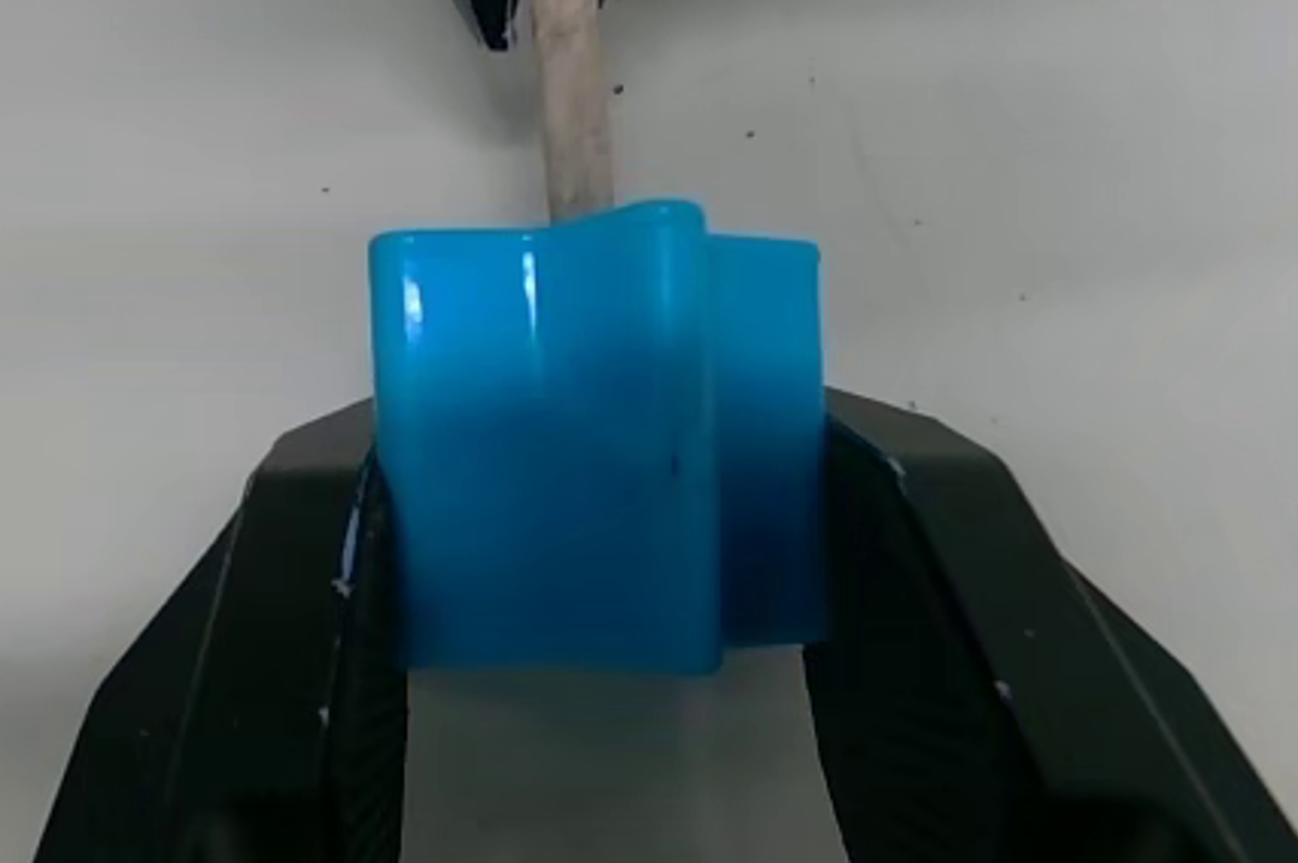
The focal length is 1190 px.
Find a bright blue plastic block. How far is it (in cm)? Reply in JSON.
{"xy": [594, 381], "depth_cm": 7.6}
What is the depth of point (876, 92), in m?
0.113
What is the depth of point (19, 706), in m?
0.094
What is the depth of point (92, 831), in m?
0.058
